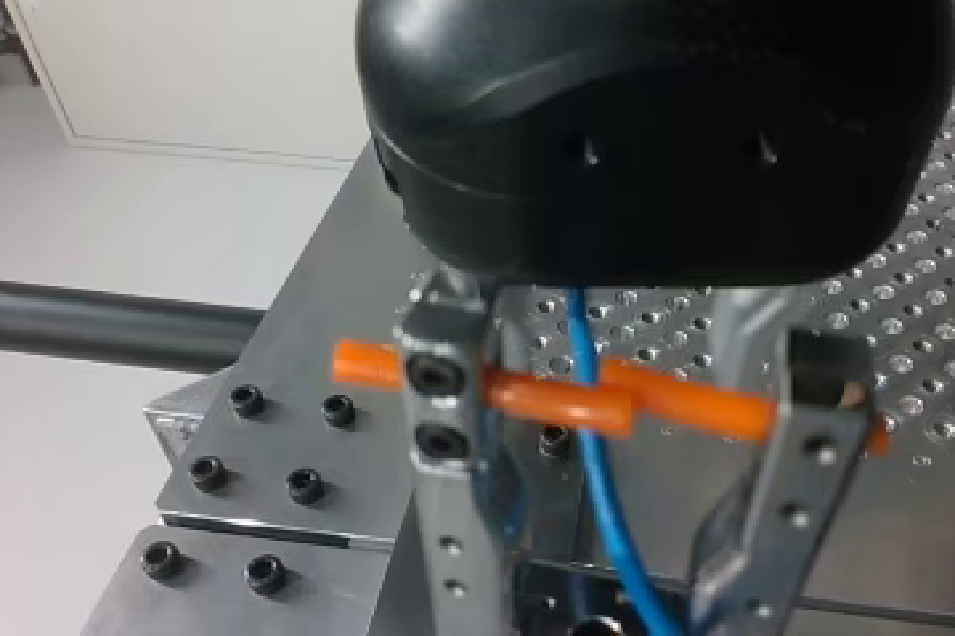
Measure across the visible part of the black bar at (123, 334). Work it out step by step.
Physical span ~ 2.7 cm
Edge pixels: (121, 361), (128, 298)
Apparent span = sqrt((128 - 121)**2 + (361 - 298)**2) = 63 px
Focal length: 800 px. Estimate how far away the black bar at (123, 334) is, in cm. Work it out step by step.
Distance from the camera = focal length * physical span / apparent span = 800 * 2.7 / 63 = 34.3 cm
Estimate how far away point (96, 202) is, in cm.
152.6
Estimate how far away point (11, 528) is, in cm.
105.0
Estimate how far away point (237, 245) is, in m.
1.452
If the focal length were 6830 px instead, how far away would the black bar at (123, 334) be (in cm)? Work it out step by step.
Distance from the camera = focal length * physical span / apparent span = 6830 * 2.7 / 63 = 292.7 cm
